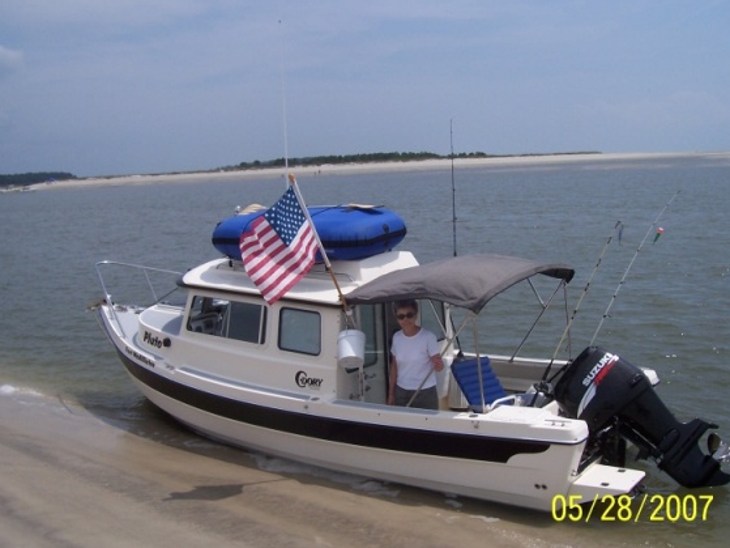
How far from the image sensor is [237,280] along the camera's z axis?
8519 mm

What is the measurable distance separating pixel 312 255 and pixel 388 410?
1.58 m

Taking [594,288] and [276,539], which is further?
[594,288]

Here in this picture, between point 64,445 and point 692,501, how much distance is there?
6.85 meters

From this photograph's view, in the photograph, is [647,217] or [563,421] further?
[647,217]

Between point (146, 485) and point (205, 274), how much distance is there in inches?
92.0

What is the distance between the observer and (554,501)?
6612 millimetres

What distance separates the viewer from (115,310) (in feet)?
38.2

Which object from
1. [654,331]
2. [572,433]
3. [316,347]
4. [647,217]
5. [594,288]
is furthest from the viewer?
[647,217]

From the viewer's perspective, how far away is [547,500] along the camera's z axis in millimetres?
6637

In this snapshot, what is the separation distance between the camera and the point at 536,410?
6792mm

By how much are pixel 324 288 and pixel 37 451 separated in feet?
12.9

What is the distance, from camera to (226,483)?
790 cm

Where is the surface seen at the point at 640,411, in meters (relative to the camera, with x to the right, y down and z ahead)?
(2.39, 1.19, 6.86)

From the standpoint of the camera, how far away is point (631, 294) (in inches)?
618

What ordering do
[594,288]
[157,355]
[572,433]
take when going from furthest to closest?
1. [594,288]
2. [157,355]
3. [572,433]

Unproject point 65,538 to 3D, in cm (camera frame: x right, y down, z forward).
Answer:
(-244, 215, 658)

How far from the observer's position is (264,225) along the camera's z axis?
24.3 ft

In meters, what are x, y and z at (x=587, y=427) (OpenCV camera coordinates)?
(1.82, 1.25, 6.49)

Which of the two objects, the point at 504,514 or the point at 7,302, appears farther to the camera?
the point at 7,302

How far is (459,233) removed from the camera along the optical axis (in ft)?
86.8

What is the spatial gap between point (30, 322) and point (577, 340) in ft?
36.6

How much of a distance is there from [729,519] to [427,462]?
2.78 meters
